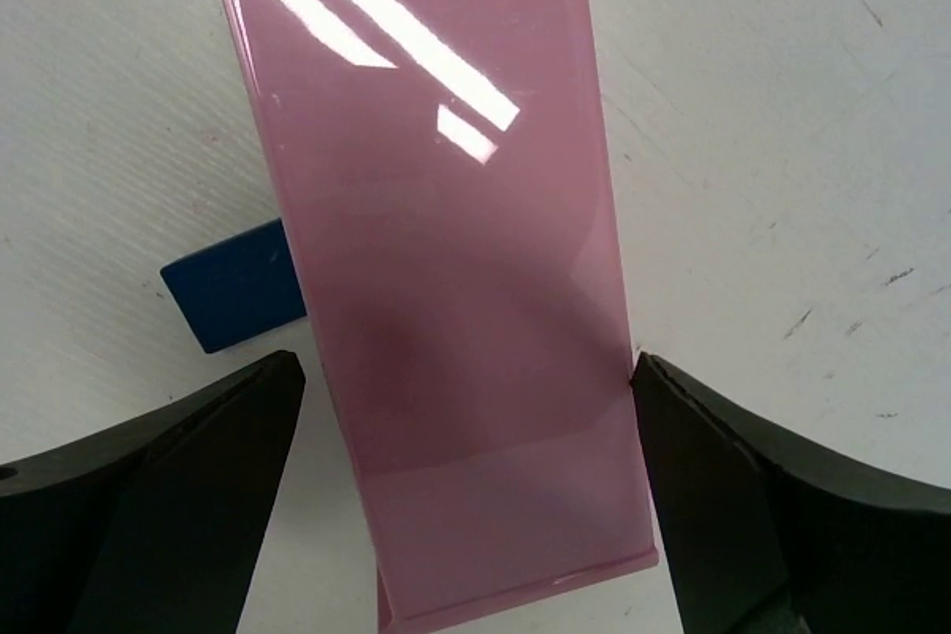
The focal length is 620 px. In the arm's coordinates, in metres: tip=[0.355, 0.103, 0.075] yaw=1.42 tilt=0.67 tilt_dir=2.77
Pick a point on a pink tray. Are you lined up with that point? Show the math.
Pink tray: at (417, 53)
Going straight down, the gripper lands at: (467, 368)
Error right in the image ≈ -0.011 m
Error up in the image ≈ 0.070 m
Image right, in the arm's axes = (cos(yaw), sin(yaw)) = (cos(1.42), sin(1.42)) = (0.150, 0.989)
Image up, in the arm's axes = (-sin(yaw), cos(yaw)) = (-0.989, 0.150)
Move = error right × image right + error up × image up = -0.011 × (0.150, 0.989) + 0.070 × (-0.989, 0.150) = (-0.071, 0.000) m
Target = tip + move = (0.355, 0.103) + (-0.071, 0.000) = (0.284, 0.103) m
Length of the move = √((-0.071)² + 0.000²) = 0.071 m
Lined up (within 0.02 m)? 0.071 ≥ 0.02, so no
